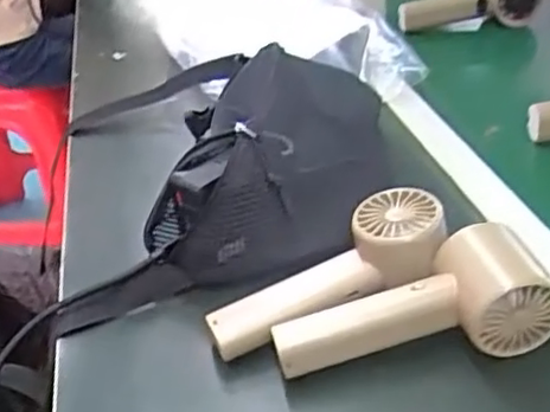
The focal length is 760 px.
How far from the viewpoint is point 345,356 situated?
1.425 feet

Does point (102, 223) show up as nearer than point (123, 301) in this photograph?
No

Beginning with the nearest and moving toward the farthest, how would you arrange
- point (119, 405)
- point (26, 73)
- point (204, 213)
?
point (119, 405), point (204, 213), point (26, 73)

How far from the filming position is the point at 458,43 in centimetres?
89.8

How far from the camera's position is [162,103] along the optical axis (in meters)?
0.743

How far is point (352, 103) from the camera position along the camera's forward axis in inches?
24.89

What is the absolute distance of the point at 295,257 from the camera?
20.41 inches

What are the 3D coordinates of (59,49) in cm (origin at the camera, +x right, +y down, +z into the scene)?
(-41.0, -29.9, 143.2)

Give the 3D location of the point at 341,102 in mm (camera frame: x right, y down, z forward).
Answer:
(55, -85, 624)

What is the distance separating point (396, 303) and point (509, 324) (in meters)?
0.062

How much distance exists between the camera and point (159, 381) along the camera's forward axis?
0.464 metres

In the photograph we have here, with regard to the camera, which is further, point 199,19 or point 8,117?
point 8,117

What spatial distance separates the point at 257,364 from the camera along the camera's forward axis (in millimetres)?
457

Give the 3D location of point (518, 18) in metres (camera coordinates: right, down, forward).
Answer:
(0.292, -0.225, 0.925)

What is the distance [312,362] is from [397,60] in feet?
1.318

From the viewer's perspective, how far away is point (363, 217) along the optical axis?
478 millimetres

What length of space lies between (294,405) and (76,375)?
0.471ft

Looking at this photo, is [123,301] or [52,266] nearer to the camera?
[123,301]

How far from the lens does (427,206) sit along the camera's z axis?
0.476 meters

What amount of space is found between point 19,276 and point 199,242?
373mm

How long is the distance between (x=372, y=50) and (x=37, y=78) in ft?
3.137

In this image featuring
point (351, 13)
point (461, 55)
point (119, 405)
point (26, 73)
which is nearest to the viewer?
point (119, 405)

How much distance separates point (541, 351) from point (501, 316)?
3.7 centimetres
